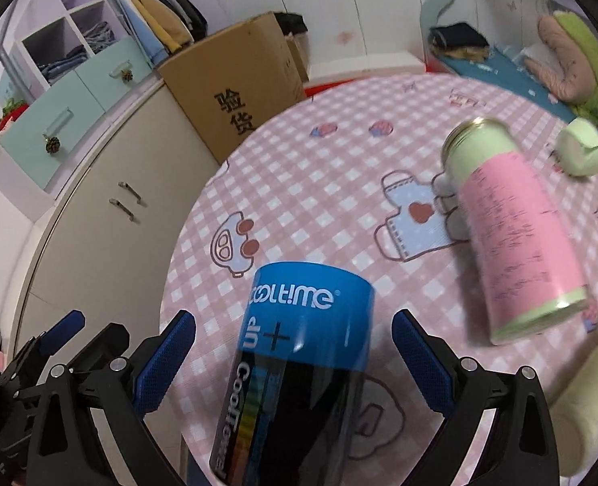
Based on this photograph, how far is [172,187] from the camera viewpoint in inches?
32.90

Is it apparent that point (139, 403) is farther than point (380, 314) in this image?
No

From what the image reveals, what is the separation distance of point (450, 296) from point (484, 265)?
37 mm

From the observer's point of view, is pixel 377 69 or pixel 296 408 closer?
pixel 296 408

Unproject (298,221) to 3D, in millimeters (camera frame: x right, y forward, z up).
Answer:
(-1, 205, 18)

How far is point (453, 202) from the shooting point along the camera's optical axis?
6.64 inches

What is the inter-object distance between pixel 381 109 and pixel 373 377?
0.282 metres

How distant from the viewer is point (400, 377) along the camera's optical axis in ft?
0.396

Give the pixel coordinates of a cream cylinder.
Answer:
(583, 406)

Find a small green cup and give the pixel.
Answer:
(579, 152)

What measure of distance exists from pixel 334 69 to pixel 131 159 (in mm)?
1117

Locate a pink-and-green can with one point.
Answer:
(514, 241)

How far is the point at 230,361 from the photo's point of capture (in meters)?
0.157

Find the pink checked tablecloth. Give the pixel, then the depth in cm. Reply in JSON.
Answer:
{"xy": [325, 209], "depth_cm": 20.3}

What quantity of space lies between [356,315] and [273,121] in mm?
297

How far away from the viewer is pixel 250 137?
1.006ft

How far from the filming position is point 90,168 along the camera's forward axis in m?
0.487

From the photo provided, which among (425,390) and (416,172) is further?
(416,172)

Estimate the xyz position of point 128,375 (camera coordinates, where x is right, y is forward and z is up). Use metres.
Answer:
(-0.057, 0.060, -0.045)

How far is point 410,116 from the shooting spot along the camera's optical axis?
238mm

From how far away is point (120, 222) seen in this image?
60.2 centimetres
